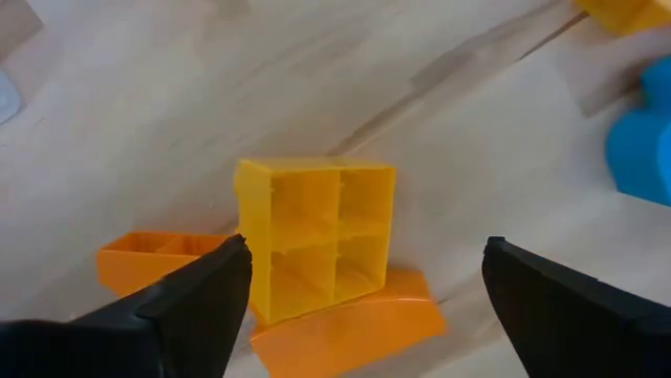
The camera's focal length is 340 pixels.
Give the depth of the point at (x=228, y=24) relative to the camera. Answer in centimetres.
17
How much more depth does the point at (x=33, y=255) have than the point at (x=294, y=340)? Answer in centimetres.
4
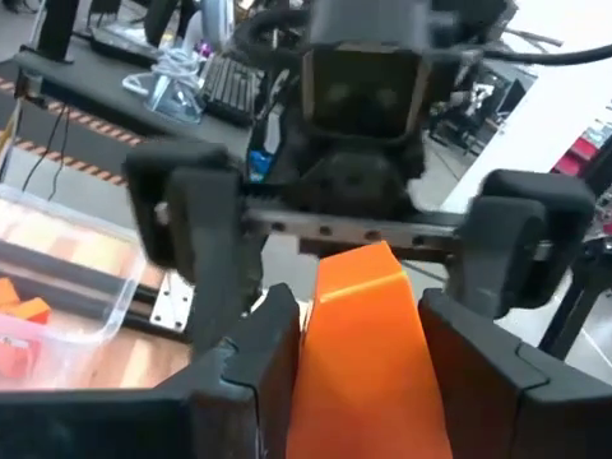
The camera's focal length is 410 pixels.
Give the depth of the point at (x=463, y=281) relative to the camera. Answer in centimetres.
14
How much more depth does the point at (x=221, y=290) have than the point at (x=436, y=431)? Answer in centimetres.
5
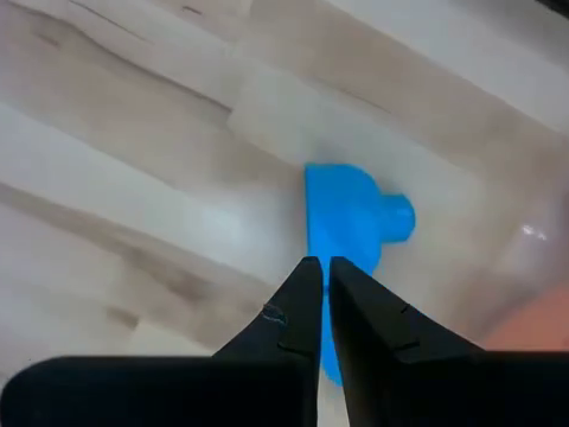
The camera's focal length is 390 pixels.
Give the depth of the point at (x=2, y=187) relative to the camera. Answer in centimetres.
23
